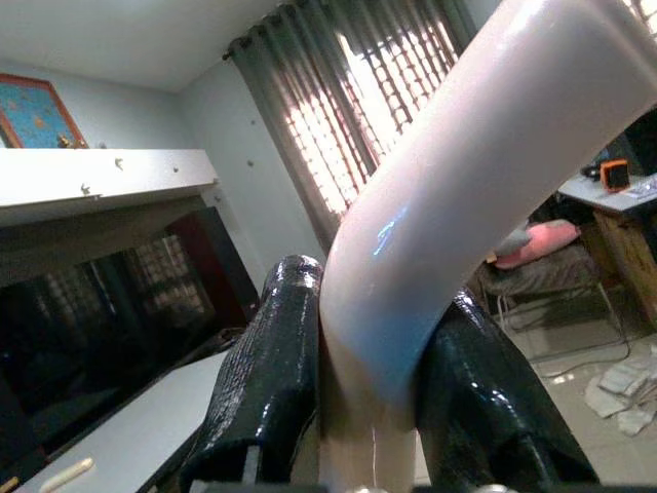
Query: Looking at this photo, what's the depth of the surface at (429, 249)? Give it in cm.
Result: 6.2 cm.
Query: How long would a straight line from the surface at (441, 292) to the surface at (330, 437) be? Give it in cm.
Result: 3.5 cm.
Query: I'd like to know the distance between the surface at (429, 249) and the surface at (397, 372). Give it in cm.
Result: 2.2 cm.
Query: Work out how far the surface at (330, 437) is from the camera's viewpoint. Give it in cm.
Result: 7.6 cm.
Query: Tell me the distance from the camera to the surface at (397, 372). Give it in cm.
Result: 6.8 cm.
Query: Would the surface at (464, 89) be more than 4 cm from the camera in this shot? Return a boolean.
Result: True
